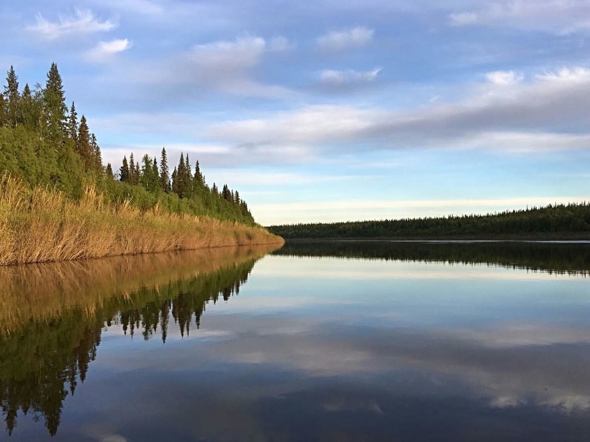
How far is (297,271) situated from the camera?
1711 centimetres

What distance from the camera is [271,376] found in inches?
176

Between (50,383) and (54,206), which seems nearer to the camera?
(50,383)

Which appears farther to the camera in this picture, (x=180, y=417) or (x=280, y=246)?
(x=280, y=246)

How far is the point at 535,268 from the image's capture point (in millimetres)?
16149

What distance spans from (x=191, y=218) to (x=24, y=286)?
93.3ft

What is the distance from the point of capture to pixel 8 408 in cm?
359

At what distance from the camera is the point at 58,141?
4642 centimetres

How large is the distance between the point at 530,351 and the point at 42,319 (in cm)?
670

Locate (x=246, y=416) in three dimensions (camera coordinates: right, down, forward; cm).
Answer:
(-37, 147, 346)

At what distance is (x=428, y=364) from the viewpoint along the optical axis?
15.7 ft

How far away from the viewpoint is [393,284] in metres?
12.3

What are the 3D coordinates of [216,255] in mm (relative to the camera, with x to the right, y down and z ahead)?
(-4680, 2041, 27367)

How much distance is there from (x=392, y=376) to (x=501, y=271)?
484 inches

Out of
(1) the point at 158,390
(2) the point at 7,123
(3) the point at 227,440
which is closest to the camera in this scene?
(3) the point at 227,440

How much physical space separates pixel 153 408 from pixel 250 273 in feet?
40.5

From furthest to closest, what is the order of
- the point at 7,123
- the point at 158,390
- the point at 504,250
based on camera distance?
1. the point at 7,123
2. the point at 504,250
3. the point at 158,390

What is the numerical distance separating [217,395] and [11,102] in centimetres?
6137

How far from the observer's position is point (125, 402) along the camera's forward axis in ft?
12.4

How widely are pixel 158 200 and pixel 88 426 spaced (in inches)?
1528

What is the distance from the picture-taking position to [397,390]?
4030 mm

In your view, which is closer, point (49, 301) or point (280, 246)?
point (49, 301)

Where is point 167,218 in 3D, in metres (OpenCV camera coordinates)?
(-8.70, -0.18, 31.24)
